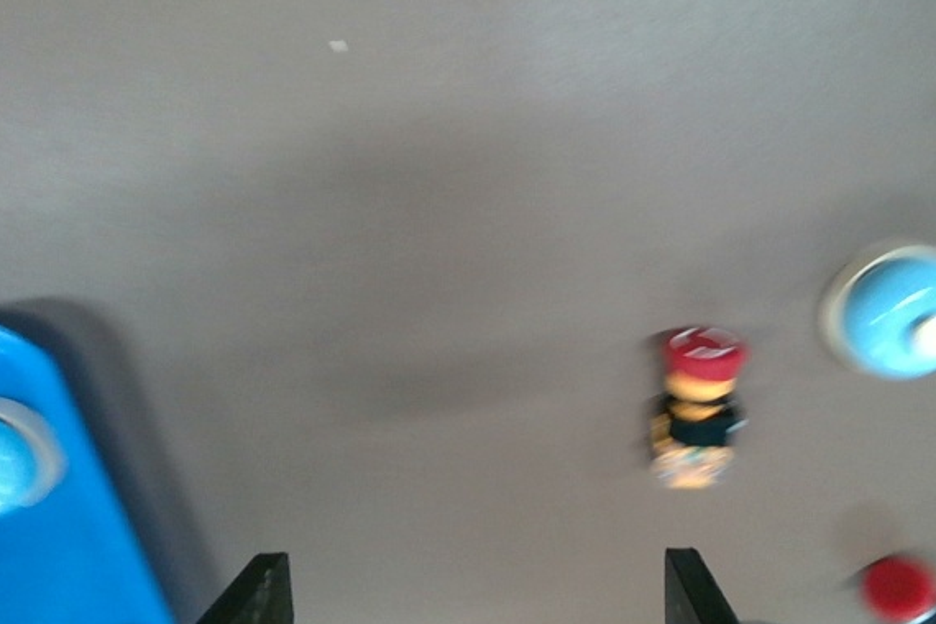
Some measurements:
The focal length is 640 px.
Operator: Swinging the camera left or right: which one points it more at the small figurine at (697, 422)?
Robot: Right.
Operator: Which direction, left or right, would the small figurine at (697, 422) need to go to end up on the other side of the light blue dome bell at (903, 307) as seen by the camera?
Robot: Right.
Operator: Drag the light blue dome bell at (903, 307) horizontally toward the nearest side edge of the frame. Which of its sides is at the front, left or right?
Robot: Right.
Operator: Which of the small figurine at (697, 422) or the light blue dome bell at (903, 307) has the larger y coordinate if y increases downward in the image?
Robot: The small figurine.
